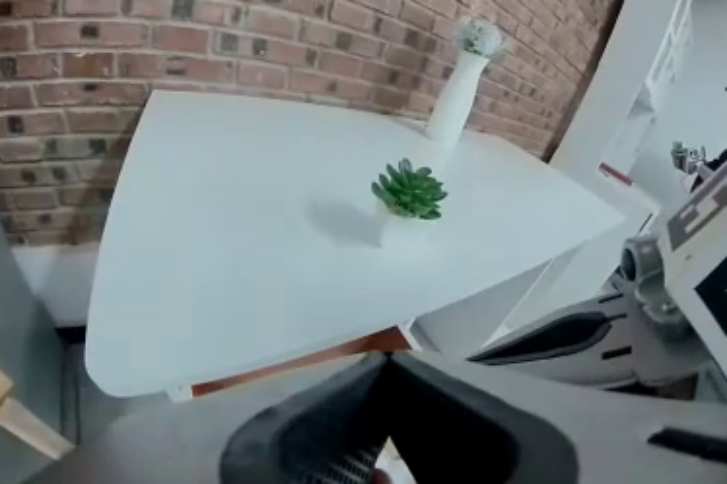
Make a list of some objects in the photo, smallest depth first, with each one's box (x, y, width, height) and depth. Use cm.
- green potted succulent: [371, 159, 76, 88], 26.8 cm
- white vase: [377, 202, 62, 49], 28.3 cm
- white vase: [426, 51, 64, 105], 72.1 cm

